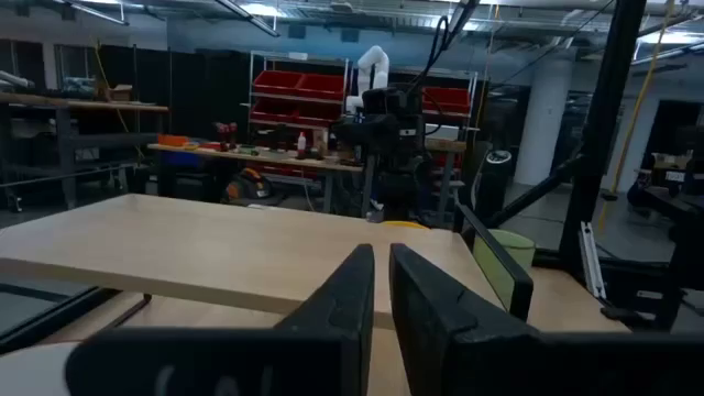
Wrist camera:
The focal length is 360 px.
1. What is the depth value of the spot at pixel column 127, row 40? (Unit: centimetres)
407.8 cm
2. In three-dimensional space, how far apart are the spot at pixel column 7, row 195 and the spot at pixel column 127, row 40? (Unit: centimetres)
209.6 cm
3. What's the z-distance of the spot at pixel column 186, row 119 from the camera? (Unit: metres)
3.791 m
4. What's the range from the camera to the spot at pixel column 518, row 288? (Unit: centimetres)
20.7 cm
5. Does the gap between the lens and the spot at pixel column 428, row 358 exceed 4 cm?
Yes
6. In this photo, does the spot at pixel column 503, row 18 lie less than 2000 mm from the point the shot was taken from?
No
